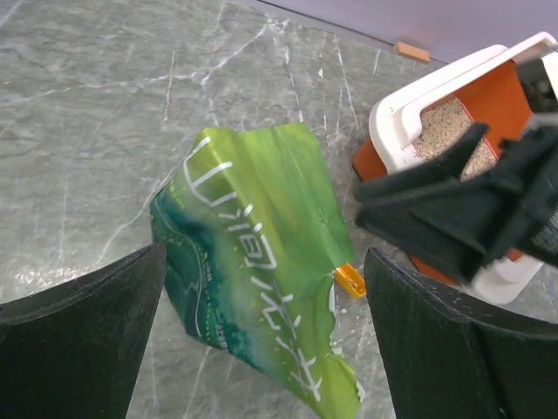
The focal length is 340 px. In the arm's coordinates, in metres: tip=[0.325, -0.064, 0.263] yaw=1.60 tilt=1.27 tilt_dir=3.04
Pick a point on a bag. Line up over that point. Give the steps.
Bag: at (253, 253)
Spot straight below the gripper: (205, 288)
Gap right in the picture ≈ 0.021 m
Gap up in the picture ≈ 0.019 m
Picture right, in the arm's axes = (cos(yaw), sin(yaw)) = (cos(1.60), sin(1.60)) = (-0.029, 1.000)
Picture up, in the arm's axes = (-sin(yaw), cos(yaw)) = (-1.000, -0.029)
Move = gap right × picture right + gap up × picture up = 0.021 × (-0.029, 1.000) + 0.019 × (-1.000, -0.029) = (-0.020, 0.020) m
Target = tip + move = (0.325, -0.064) + (-0.020, 0.020) = (0.305, -0.044) m
Length of the move = √((-0.020)² + 0.020²) = 0.028 m
Lined up already (within 0.02 m)? 0.028 ≥ 0.02, so no
